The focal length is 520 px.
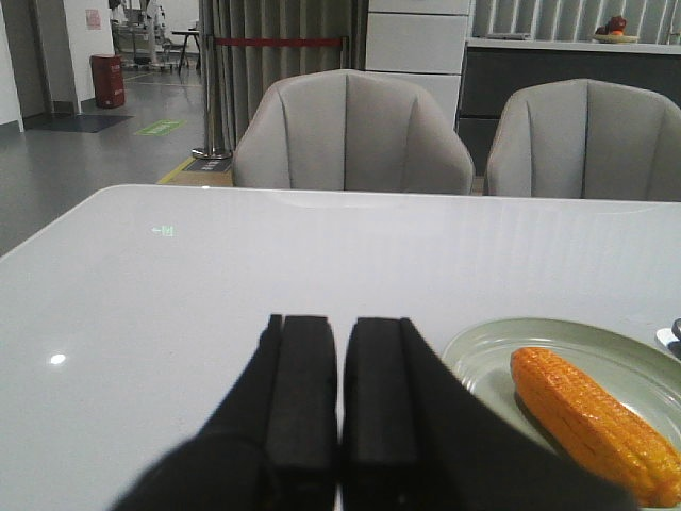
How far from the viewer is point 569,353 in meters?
0.44

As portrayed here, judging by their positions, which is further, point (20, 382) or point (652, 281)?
point (652, 281)

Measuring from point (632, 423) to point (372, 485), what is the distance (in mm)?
299

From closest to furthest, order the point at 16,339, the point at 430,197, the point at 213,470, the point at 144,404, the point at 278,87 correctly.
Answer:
the point at 213,470 → the point at 144,404 → the point at 16,339 → the point at 430,197 → the point at 278,87

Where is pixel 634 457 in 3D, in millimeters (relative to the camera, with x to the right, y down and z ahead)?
(163, 125, 292)

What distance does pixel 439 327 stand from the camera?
490 mm

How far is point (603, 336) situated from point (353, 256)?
11.37 inches

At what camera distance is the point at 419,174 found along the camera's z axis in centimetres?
108.7

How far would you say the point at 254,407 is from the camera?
0.08m

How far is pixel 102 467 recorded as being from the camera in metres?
0.33

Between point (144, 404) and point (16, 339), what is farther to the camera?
point (16, 339)

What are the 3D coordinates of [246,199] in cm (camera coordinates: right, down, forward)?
(-14.9, -5.0, 81.6)

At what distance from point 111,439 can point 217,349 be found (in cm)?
11.4

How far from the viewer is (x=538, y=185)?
44.70 inches

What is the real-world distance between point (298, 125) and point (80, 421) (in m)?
0.81

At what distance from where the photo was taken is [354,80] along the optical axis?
113.7 centimetres

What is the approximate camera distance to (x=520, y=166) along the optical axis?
1100 millimetres

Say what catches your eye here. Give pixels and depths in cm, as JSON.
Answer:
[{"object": "plate", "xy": [485, 346], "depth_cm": 43.3}]
